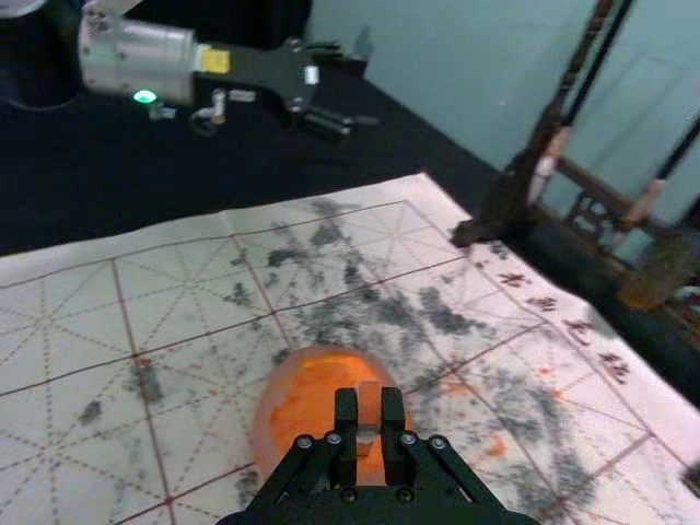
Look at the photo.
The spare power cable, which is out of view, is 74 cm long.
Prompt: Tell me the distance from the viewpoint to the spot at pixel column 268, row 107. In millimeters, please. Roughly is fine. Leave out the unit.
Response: 354

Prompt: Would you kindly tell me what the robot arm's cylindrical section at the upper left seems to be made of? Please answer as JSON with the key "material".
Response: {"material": "metal"}

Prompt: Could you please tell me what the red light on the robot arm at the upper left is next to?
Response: The light is green, not red.

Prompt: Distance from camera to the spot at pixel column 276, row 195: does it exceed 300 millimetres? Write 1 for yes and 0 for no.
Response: 1

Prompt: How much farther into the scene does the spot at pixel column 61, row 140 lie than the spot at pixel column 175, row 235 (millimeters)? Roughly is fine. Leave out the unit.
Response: 87

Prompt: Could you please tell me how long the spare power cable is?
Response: 74 cm

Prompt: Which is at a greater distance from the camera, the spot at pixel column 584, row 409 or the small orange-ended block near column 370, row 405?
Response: spot at pixel column 584, row 409

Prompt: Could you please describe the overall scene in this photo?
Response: A black gripper holds a small item above a stained white sheet marked with a grid of solid and dashed lines, where a rounded orange patch can be seen. Another robot arm reaches in at the upper left over a black surface. A pale blue-green wall and some dark stands are in the background.

